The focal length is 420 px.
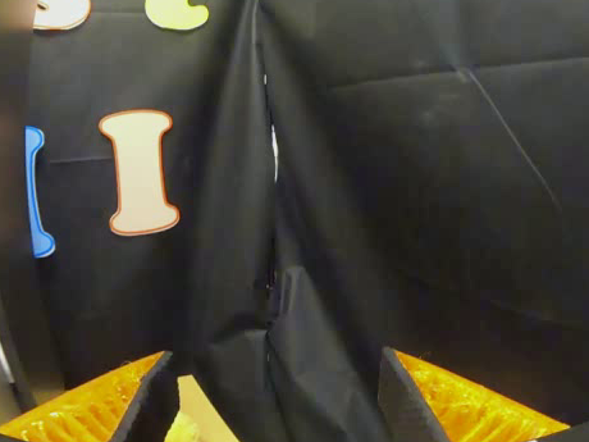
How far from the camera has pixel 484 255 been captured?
0.56 metres

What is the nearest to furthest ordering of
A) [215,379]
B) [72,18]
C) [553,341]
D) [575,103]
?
[575,103]
[553,341]
[72,18]
[215,379]

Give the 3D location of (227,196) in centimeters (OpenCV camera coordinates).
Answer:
(-17.0, -6.8, 102.7)

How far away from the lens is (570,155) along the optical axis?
0.43 metres

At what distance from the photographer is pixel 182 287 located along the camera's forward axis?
1.01m

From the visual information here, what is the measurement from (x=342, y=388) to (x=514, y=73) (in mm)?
878

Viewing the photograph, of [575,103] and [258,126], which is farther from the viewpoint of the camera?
[258,126]

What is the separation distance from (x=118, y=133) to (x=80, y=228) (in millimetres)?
255

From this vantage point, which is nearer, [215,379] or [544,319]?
[544,319]

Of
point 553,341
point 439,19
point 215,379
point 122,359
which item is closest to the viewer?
point 553,341

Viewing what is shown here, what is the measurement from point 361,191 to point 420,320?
30.0 centimetres

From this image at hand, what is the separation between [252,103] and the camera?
100.8cm

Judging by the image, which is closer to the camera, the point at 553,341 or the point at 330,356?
the point at 553,341

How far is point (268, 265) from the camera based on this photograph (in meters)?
1.07

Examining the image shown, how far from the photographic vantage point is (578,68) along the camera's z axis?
38.9 centimetres

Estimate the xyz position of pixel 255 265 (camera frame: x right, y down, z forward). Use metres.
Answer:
(-0.099, 0.132, 1.047)

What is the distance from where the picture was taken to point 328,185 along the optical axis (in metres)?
0.87

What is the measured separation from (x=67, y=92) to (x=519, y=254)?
36.11 inches

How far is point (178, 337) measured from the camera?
102.2 centimetres

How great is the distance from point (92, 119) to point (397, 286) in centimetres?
74.6

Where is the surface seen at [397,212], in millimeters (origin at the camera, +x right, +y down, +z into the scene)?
(182, -16, 708)

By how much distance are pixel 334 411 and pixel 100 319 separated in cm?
63.3

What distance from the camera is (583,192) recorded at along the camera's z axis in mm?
420
